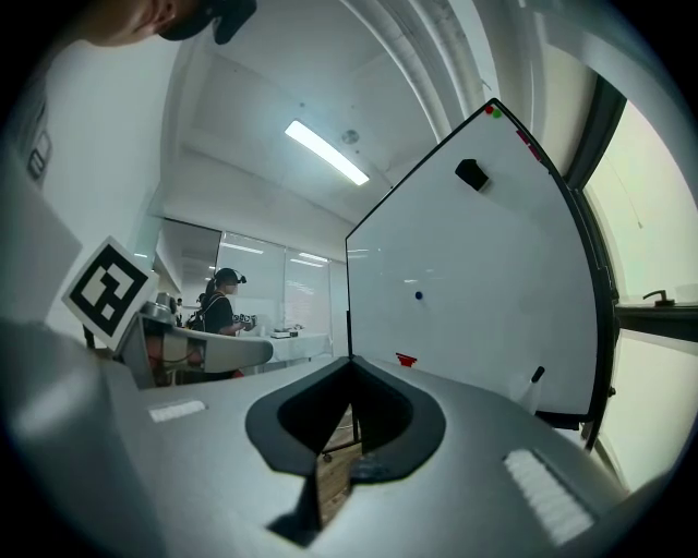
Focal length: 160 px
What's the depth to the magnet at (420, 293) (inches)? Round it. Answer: The distance between the lens and the magnet at (420, 293) is 24 inches.
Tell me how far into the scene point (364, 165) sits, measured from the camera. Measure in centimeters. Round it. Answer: Point (364, 165) is at a depth of 234 centimeters.
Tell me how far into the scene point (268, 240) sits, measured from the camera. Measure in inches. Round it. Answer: Relative to the camera, point (268, 240) sits at a depth of 105 inches.
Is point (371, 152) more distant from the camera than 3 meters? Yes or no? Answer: No
